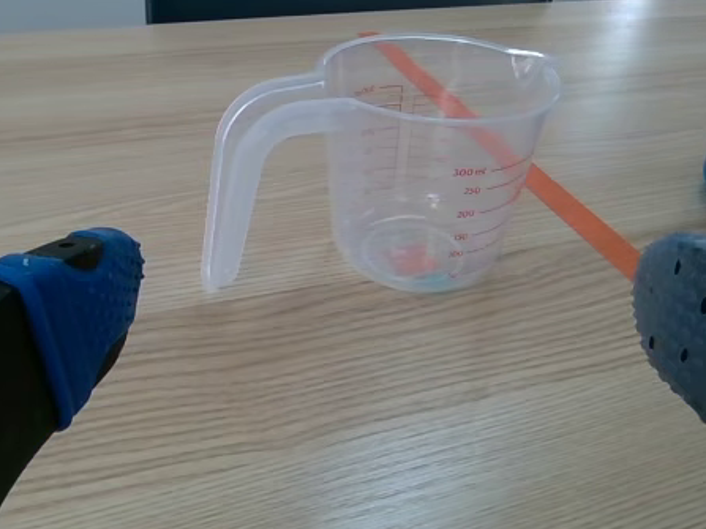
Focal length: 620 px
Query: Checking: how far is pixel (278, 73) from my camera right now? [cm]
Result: 46.7
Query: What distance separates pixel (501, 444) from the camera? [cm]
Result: 20.8
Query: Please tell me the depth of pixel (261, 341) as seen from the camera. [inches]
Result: 9.4
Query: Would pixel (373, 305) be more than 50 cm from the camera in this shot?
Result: No.
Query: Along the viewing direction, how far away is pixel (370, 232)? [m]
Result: 0.251
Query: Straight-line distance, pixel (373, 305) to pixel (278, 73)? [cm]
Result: 26.9
